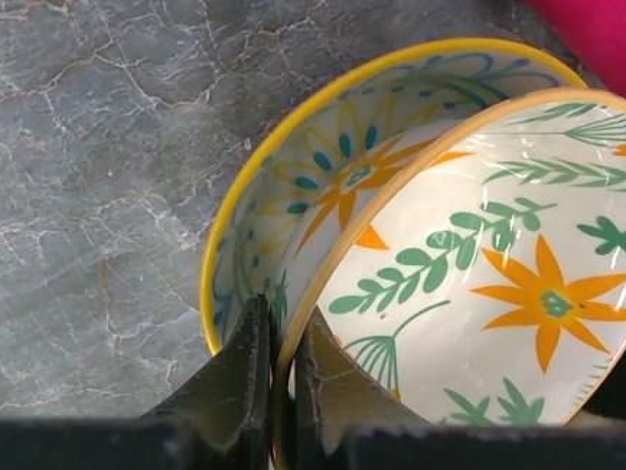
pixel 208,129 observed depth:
7 in
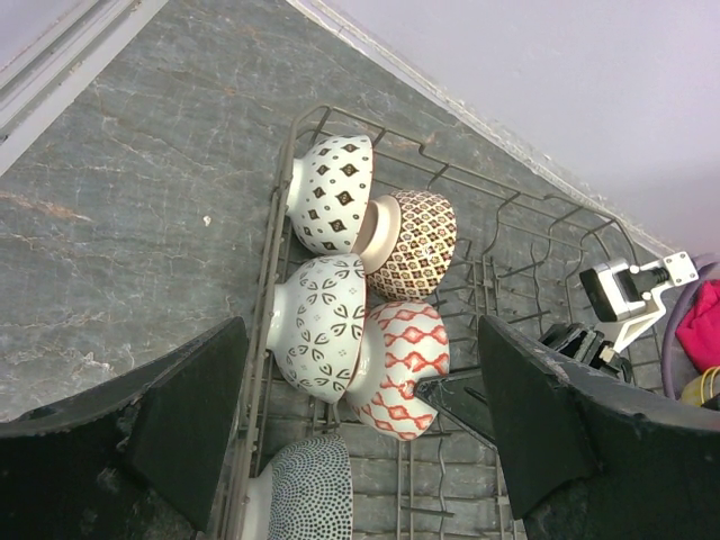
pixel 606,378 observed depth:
4 in
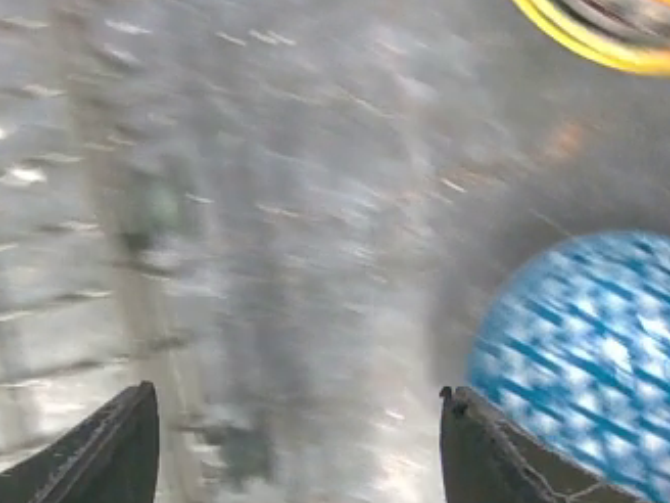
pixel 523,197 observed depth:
14 in
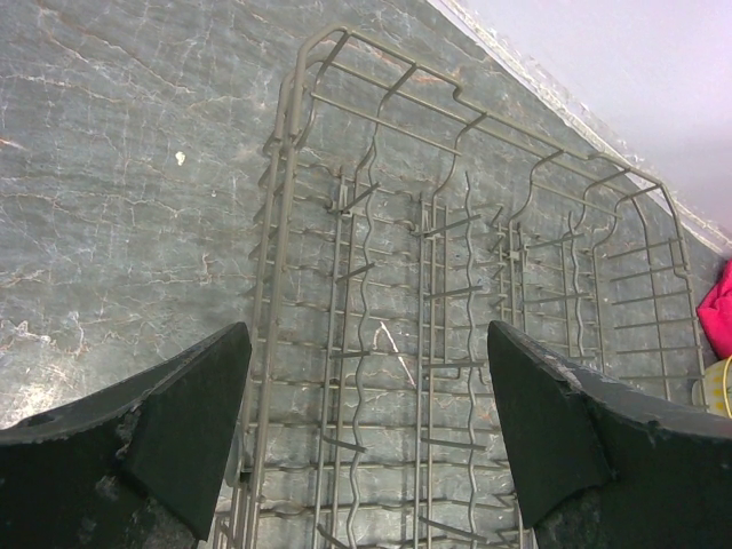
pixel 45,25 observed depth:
12 in
